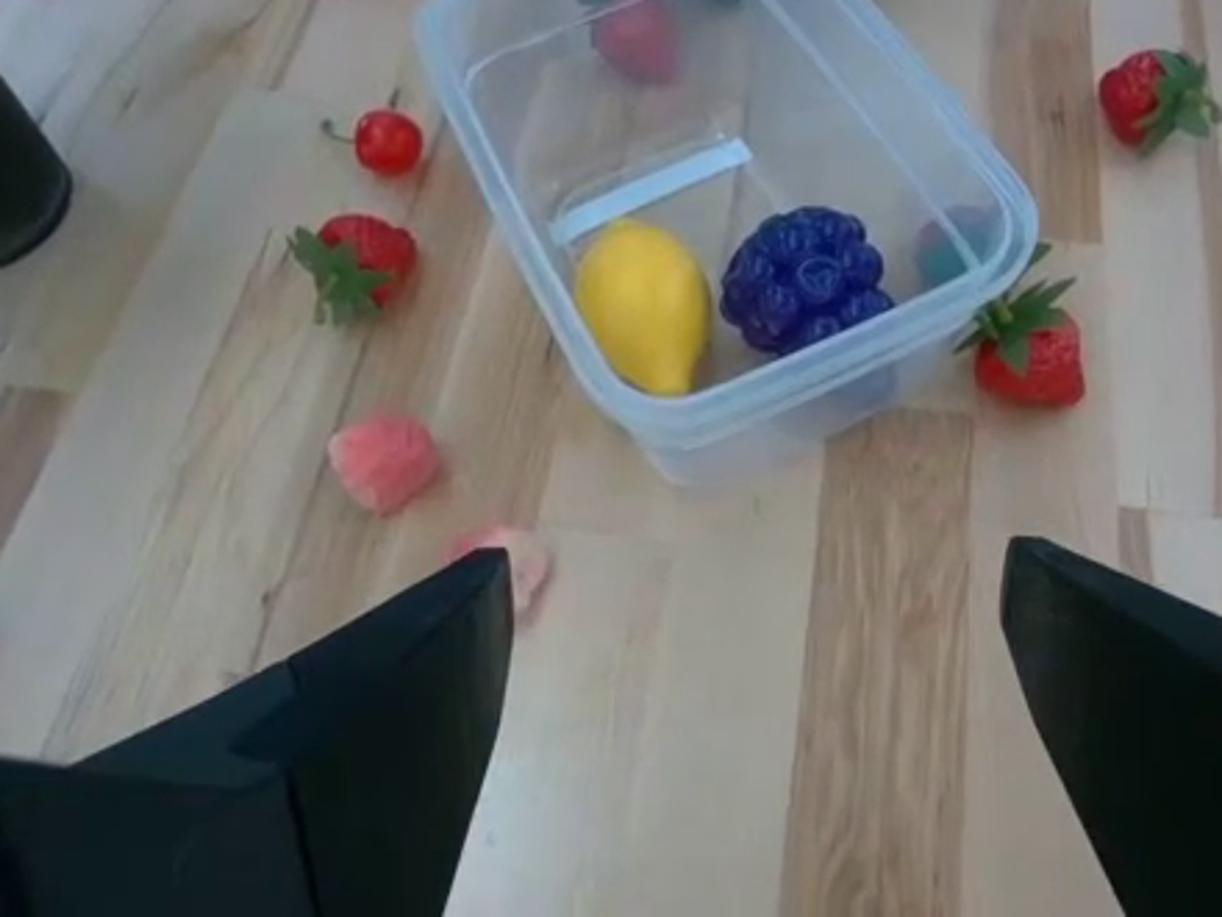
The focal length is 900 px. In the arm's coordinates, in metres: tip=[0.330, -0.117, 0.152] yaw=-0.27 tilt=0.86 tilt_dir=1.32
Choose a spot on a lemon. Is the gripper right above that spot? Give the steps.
Lemon: pixel (640, 279)
Where the gripper would land: (721, 779)
Error right in the image ≈ -0.022 m
Error up in the image ≈ 0.138 m
Image right, in the arm's axes = (cos(yaw), sin(yaw)) = (cos(-0.27), sin(-0.27)) = (0.964, -0.267)
Image up, in the arm's axes = (-sin(yaw), cos(yaw)) = (0.267, 0.964)
Move = error right × image right + error up × image up = -0.022 × (0.964, -0.267) + 0.138 × (0.267, 0.964) = (0.016, 0.139) m
Target = tip + move = (0.330, -0.117) + (0.016, 0.139) = (0.346, 0.022) m
Length of the move = √(0.016² + 0.139²) = 0.140 m
Lined up (within 0.02 m)? 0.140 ≥ 0.02, so no
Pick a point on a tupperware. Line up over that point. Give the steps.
Tupperware: pixel (806, 115)
Where the gripper would land: (721, 779)
Error right in the image ≈ 0.034 m
Error up in the image ≈ 0.204 m
Image right, in the arm's axes = (cos(yaw), sin(yaw)) = (cos(-0.27), sin(-0.27)) = (0.964, -0.267)
Image up, in the arm's axes = (-sin(yaw), cos(yaw)) = (0.267, 0.964)
Move = error right × image right + error up × image up = 0.034 × (0.964, -0.267) + 0.204 × (0.267, 0.964) = (0.087, 0.188) m
Target = tip + move = (0.330, -0.117) + (0.087, 0.188) = (0.417, 0.071) m
Length of the move = √(0.087² + 0.188²) = 0.207 m
Lined up before moving (within 0.02 m)? 0.207 ≥ 0.02, so no
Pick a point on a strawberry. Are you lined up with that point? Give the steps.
Strawberry: pixel (1156, 98)
Where the gripper would land: (721, 779)
Error right in the image ≈ 0.160 m
Error up in the image ≈ 0.218 m
Image right, in the arm's axes = (cos(yaw), sin(yaw)) = (cos(-0.27), sin(-0.27)) = (0.964, -0.267)
Image up, in the arm's axes = (-sin(yaw), cos(yaw)) = (0.267, 0.964)
Move = error right × image right + error up × image up = 0.160 × (0.964, -0.267) + 0.218 × (0.267, 0.964) = (0.212, 0.167) m
Target = tip + move = (0.330, -0.117) + (0.212, 0.167) = (0.542, 0.050) m
Length of the move = √(0.212² + 0.167²) = 0.270 m
Lined up (within 0.02 m)? 0.270 ≥ 0.02, so no
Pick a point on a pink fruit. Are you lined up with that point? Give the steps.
Pink fruit: pixel (379, 448)
Where the gripper would land: (721, 779)
Error right in the image ≈ -0.103 m
Error up in the image ≈ 0.093 m
Image right, in the arm's axes = (cos(yaw), sin(yaw)) = (cos(-0.27), sin(-0.27)) = (0.964, -0.267)
Image up, in the arm's axes = (-sin(yaw), cos(yaw)) = (0.267, 0.964)
Move = error right × image right + error up × image up = -0.103 × (0.964, -0.267) + 0.093 × (0.267, 0.964) = (-0.074, 0.117) m
Target = tip + move = (0.330, -0.117) + (-0.074, 0.117) = (0.256, 0.000) m
Length of the move = √((-0.074)² + 0.117²) = 0.138 m
Lined up (within 0.02 m)? 0.138 ≥ 0.02, so no
